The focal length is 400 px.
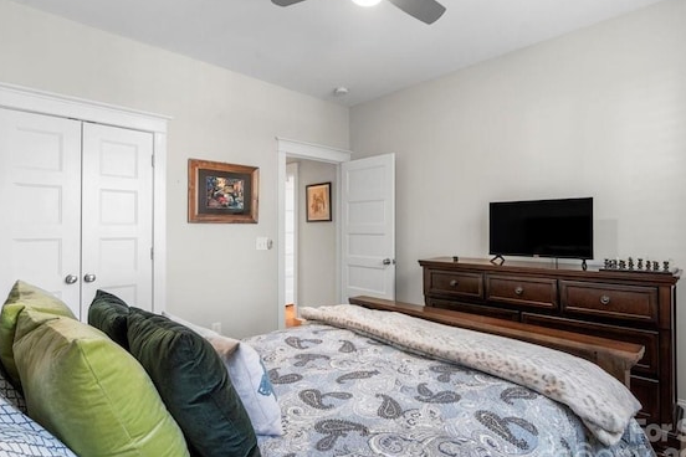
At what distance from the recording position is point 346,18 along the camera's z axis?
2.75 m

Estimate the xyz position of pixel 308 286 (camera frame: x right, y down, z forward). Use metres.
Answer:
(-0.45, 0.78, 5.35)

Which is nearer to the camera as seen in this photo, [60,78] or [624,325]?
[624,325]

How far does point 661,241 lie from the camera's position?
2500 millimetres

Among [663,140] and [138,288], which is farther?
[138,288]

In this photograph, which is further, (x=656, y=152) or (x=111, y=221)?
(x=111, y=221)

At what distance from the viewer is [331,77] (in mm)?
3803

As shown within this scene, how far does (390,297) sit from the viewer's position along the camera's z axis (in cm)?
392

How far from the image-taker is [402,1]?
209 centimetres

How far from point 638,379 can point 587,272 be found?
63cm

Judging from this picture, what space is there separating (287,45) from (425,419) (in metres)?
2.93

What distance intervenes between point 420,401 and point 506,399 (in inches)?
10.8

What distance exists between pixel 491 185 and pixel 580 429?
96.0 inches

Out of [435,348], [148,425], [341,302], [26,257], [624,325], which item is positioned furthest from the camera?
[341,302]

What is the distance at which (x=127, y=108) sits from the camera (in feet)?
10.1

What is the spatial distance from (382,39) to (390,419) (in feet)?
9.06

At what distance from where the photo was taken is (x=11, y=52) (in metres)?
2.65

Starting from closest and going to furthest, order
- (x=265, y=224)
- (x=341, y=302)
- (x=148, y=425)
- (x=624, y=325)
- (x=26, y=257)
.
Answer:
(x=148, y=425) < (x=624, y=325) < (x=26, y=257) < (x=265, y=224) < (x=341, y=302)

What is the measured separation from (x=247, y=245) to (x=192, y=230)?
0.54 m

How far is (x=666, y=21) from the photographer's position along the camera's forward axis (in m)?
2.49

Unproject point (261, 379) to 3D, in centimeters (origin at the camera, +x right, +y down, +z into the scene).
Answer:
(-23, 43, 113)

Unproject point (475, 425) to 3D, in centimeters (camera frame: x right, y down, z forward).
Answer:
(38, 56, 112)

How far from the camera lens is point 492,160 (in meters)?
3.39
